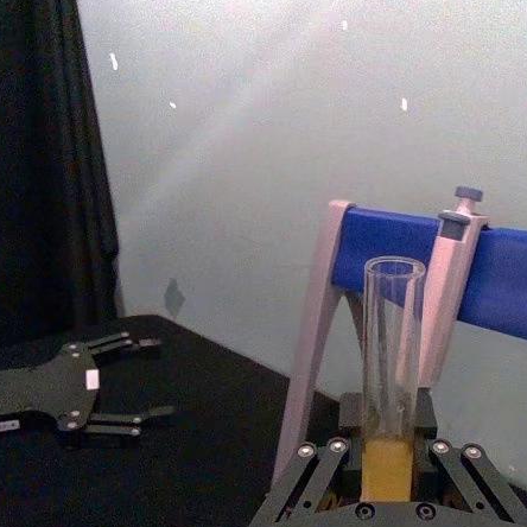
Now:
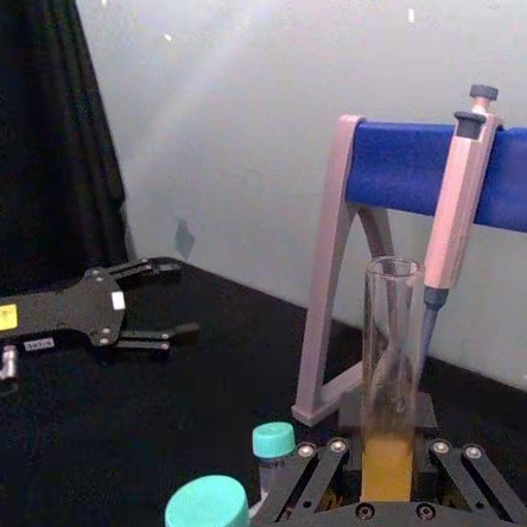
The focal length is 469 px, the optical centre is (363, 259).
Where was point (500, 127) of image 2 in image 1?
[485, 226]
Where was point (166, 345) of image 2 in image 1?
[137, 431]
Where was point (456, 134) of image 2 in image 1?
[440, 233]
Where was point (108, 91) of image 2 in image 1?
[111, 150]
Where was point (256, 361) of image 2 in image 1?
[233, 437]
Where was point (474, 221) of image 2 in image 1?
[457, 317]
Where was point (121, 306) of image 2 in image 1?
[95, 386]
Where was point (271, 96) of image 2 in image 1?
[267, 168]
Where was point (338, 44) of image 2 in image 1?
[334, 125]
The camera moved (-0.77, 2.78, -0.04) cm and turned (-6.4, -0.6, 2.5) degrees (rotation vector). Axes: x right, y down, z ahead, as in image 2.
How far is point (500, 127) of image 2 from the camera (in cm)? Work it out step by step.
Match in image 1: (485, 226)
Lens distortion: small
Without the rotation = (485, 226) rotated by (6.4, 0.6, -2.5) degrees = (489, 167)
Shift in y = 167 - 127 = 40 px
Pixels from centre = 167 - 259 = -92 px
Depth = (focal length * move down - pixels from centre * move ahead) / shift = (469 * 2.78 - (-92) * (-0.04)) / 40 = (1303.82 - 3.68) / 40 = 1300.14 / 40 = 32.5 cm
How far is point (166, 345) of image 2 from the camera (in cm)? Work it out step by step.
Match in image 1: (137, 431)
Lens distortion: small
Without the rotation = (137, 431) rotated by (6.4, 0.6, -2.5) degrees = (157, 382)
Shift in y = 382 - 345 = 37 px
Pixels from centre = 382 - 259 = 123 px
Depth = (focal length * move down - pixels from centre * move ahead) / shift = (469 * 2.78 - 123 * (-0.04)) / 37 = (1303.82 - (-4.92)) / 37 = 1308.74 / 37 = 35.4 cm
